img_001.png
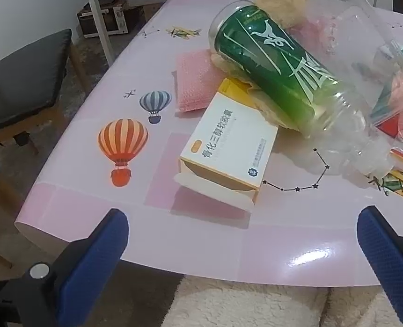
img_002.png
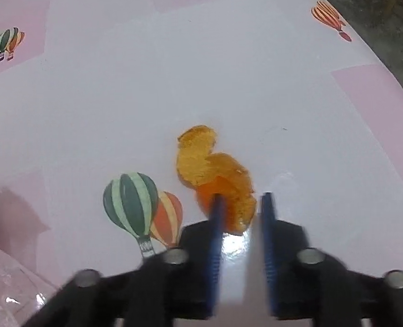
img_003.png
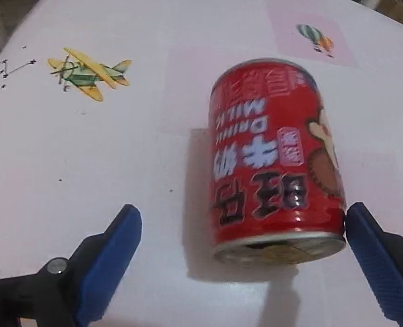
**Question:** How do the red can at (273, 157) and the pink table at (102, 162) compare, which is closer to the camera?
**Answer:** the red can

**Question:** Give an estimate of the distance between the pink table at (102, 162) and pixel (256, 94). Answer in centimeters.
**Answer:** 10 centimeters

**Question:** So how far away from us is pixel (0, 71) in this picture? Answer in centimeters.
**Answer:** 19 centimeters

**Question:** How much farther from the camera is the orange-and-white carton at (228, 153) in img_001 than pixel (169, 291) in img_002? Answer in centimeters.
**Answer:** 18 centimeters

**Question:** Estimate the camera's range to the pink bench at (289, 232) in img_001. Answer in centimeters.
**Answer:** 23 centimeters

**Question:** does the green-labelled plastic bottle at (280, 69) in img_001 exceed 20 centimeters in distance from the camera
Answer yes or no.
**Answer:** yes

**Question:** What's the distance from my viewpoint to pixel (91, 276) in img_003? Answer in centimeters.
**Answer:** 8 centimeters

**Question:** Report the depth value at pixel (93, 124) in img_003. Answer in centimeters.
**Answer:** 18 centimeters

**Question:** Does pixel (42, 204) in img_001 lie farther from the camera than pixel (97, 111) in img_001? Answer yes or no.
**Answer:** no

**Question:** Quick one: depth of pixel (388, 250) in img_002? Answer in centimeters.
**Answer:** 13 centimeters

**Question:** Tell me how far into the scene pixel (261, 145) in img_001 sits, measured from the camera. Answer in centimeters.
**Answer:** 27 centimeters

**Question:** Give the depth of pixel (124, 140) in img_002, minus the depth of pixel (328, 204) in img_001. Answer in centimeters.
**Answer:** -8 centimeters

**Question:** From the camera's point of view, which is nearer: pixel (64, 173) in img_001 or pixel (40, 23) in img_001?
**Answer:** pixel (64, 173) in img_001

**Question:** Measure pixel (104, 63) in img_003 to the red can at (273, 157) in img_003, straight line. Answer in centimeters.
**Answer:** 16 centimeters

